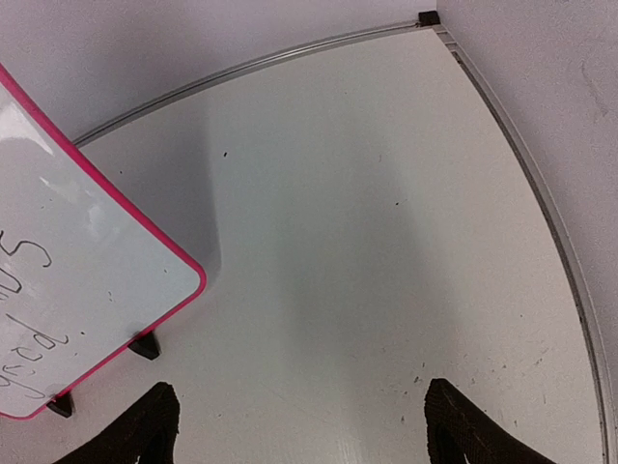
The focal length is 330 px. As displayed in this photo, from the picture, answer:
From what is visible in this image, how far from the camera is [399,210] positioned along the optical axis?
0.29 m

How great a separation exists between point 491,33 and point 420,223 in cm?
26.5

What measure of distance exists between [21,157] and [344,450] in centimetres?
30.9

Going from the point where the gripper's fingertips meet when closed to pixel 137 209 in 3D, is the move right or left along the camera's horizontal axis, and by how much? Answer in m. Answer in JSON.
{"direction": "left", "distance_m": 0.119}

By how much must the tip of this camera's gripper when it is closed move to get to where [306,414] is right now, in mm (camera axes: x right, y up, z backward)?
(2, -96, -151)

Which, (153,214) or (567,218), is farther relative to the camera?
(153,214)

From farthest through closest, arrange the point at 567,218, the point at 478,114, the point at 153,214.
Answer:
the point at 153,214 → the point at 478,114 → the point at 567,218

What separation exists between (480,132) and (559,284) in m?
0.17

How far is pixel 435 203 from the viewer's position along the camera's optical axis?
0.29 m

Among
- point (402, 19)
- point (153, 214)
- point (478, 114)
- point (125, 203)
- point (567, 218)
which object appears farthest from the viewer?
point (402, 19)

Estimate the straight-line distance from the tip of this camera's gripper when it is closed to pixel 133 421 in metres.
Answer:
0.05

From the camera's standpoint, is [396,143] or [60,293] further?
[396,143]

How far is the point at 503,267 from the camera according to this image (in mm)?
250

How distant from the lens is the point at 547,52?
8.82 inches

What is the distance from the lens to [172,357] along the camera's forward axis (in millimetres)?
291

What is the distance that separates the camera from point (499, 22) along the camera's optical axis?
282 mm

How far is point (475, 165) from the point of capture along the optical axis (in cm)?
29.1

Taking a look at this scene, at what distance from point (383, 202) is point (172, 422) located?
262 mm

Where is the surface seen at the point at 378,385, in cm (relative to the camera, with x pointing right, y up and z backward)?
(6.1, -12.0, -24.2)

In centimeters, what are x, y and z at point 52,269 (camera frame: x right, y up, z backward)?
(-18.7, -2.7, -20.1)

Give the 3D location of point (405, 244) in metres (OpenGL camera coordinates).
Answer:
(0.090, -0.009, -0.281)

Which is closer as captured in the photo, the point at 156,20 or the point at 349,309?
the point at 349,309

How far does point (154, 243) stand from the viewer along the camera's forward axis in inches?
9.32

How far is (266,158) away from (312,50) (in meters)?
0.20

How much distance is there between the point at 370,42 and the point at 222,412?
18.45 inches

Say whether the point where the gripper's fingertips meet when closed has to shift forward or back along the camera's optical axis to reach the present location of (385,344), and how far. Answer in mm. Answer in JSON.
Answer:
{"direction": "forward", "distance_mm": 159}

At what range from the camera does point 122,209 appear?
207 mm
